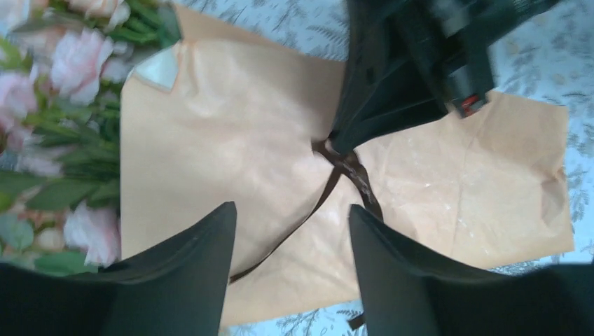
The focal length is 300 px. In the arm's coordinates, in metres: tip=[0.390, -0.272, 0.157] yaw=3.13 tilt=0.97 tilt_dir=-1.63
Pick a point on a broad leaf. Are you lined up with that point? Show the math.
Broad leaf: at (64, 192)
Going straight down, the gripper lands at: (287, 205)
Gap right in the picture ≈ -0.163 m
Gap up in the picture ≈ 0.009 m
Picture right, in the arm's axes = (cos(yaw), sin(yaw)) = (cos(3.13), sin(3.13)) = (-1.000, 0.012)
Picture up, in the arm's axes = (-sin(yaw), cos(yaw)) = (-0.012, -1.000)
Move = gap right × picture right + gap up × picture up = -0.163 × (-1.000, 0.012) + 0.009 × (-0.012, -1.000) = (0.163, -0.011) m
Target = tip + move = (0.390, -0.272) + (0.163, -0.011) = (0.553, -0.283) m
Distance to move = √(0.163² + (-0.011)²) = 0.163 m
Lined up (within 0.02 m)? 0.163 ≥ 0.02, so no
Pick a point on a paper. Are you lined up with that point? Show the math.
Paper: at (466, 176)
Going straight down, the gripper lands at: (287, 205)
Gap right in the picture ≈ 0.152 m
Gap up in the picture ≈ 0.025 m
Picture right, in the arm's axes = (cos(yaw), sin(yaw)) = (cos(3.13), sin(3.13)) = (-1.000, 0.012)
Picture up, in the arm's axes = (-sin(yaw), cos(yaw)) = (-0.012, -1.000)
Move = gap right × picture right + gap up × picture up = 0.152 × (-1.000, 0.012) + 0.025 × (-0.012, -1.000) = (-0.152, -0.023) m
Target = tip + move = (0.390, -0.272) + (-0.152, -0.023) = (0.238, -0.295) m
Distance to move = √((-0.152)² + (-0.023)²) = 0.154 m
Lined up (within 0.02 m)? 0.154 ≥ 0.02, so no
